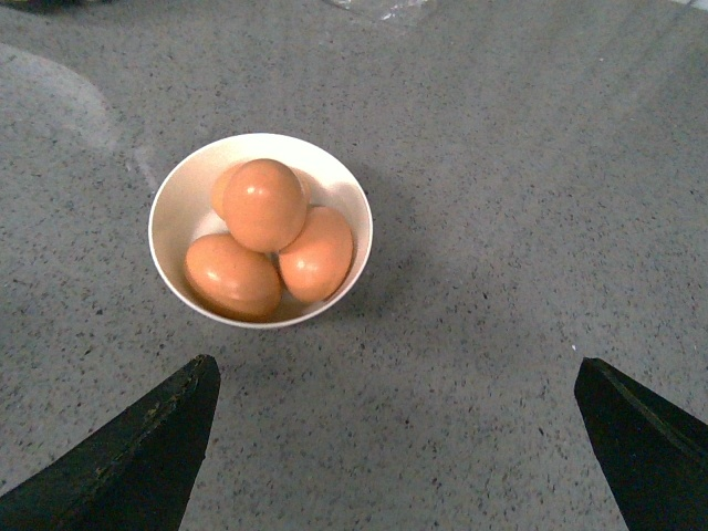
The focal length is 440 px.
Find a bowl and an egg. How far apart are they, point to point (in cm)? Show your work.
Bowl: pixel (183, 216), depth ≈ 25.1 cm
Egg: pixel (315, 262), depth ≈ 23.4 cm
Gap in the image plane ≈ 8.2 cm
Depth gap = 25.1 - 23.4 = 1.7 cm
Straight-line distance = √(gap in the image plane² + depth gap²) = √(8.2² + 1.7²) = 8.4 cm
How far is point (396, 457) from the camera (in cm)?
24.0
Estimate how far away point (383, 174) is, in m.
0.317
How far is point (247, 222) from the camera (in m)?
0.212
